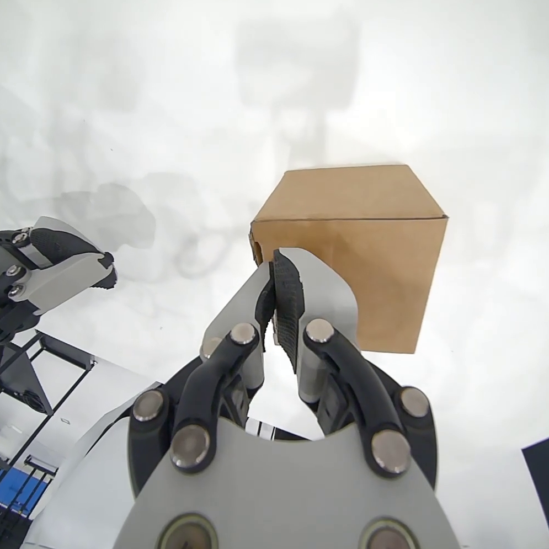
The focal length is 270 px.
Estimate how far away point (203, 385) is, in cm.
6.9
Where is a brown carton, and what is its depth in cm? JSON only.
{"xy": [372, 223], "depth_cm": 10.8}
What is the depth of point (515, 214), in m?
0.17
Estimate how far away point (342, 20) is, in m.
0.13
